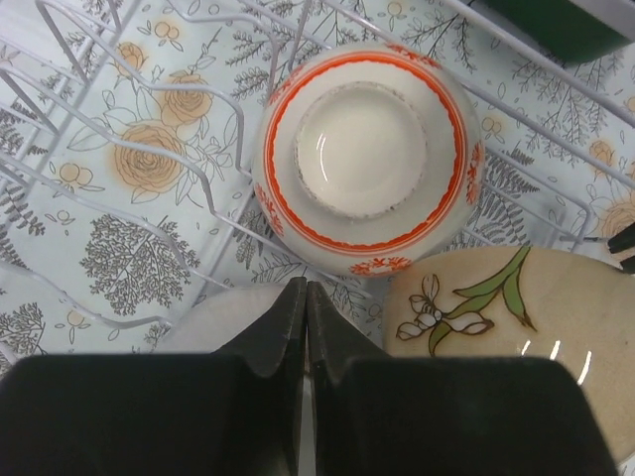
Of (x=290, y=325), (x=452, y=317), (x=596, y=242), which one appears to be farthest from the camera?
(x=596, y=242)

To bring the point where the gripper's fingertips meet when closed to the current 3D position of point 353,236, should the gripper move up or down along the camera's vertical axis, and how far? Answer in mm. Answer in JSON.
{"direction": "up", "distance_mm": 20}

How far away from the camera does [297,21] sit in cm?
23.4

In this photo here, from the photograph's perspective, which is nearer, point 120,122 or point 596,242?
point 120,122

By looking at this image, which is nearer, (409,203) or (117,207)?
(409,203)

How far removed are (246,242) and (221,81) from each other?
95 mm

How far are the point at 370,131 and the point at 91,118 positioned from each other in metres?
0.168

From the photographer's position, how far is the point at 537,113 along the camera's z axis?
0.254 m

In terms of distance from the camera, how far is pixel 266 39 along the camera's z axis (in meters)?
0.231

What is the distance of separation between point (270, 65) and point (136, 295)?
155 millimetres

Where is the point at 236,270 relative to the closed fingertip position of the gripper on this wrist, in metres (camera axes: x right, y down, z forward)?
(-0.041, -0.001, 0.078)

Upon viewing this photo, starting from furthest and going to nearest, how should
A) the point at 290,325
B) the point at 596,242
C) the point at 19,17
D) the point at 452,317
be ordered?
the point at 596,242 → the point at 19,17 → the point at 452,317 → the point at 290,325

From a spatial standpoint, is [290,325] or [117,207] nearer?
[290,325]

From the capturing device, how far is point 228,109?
22.8 cm

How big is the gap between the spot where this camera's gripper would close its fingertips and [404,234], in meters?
0.045

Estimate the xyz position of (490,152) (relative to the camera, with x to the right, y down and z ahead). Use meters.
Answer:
(0.116, -0.057, 0.248)

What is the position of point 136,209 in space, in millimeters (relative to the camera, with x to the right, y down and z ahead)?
(-99, -18, 221)

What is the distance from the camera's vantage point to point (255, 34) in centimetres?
23.0

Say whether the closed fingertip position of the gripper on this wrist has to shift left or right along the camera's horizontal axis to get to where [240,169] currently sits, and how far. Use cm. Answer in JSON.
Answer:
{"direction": "left", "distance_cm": 3.9}

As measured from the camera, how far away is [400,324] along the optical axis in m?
0.165

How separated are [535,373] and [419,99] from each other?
131 mm

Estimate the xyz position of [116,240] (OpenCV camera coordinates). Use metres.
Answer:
(-0.109, -0.001, 0.219)

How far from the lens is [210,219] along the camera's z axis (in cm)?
22.6

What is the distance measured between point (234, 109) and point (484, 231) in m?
0.173

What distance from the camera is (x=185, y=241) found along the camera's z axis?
0.224 metres

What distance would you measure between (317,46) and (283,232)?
12.9 cm

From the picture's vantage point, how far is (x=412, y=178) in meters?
0.138
